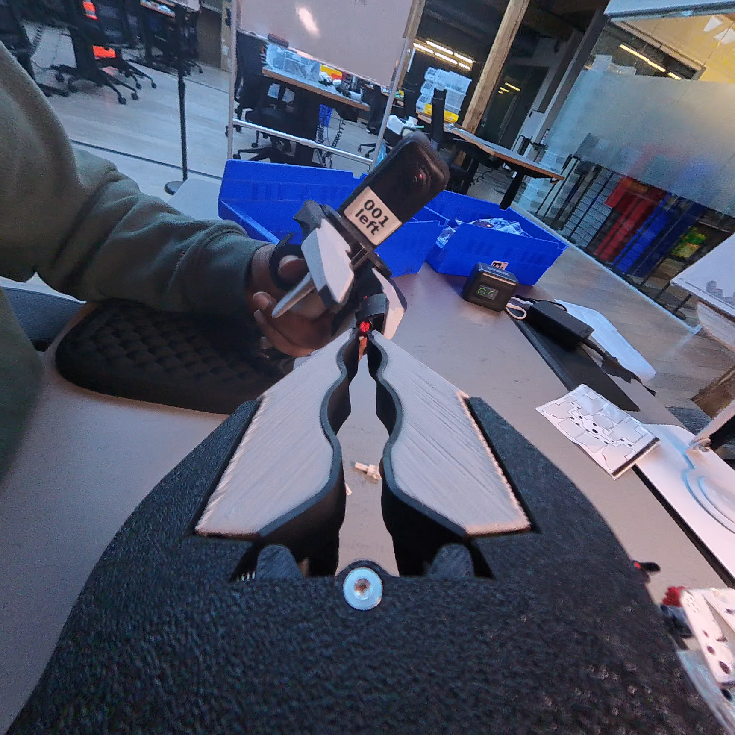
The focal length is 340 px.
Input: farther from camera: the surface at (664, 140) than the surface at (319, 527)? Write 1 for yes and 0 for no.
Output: 1
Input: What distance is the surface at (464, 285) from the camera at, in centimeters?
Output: 61.4
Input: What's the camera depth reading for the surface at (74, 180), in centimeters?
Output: 28.4
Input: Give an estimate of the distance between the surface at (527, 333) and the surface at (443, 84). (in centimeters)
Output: 583.3
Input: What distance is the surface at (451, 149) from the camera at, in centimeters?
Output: 338.5
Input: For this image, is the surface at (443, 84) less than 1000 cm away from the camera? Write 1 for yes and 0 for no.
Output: 1
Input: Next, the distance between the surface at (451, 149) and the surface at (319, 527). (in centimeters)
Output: 405.0
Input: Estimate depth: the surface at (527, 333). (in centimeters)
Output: 57.8
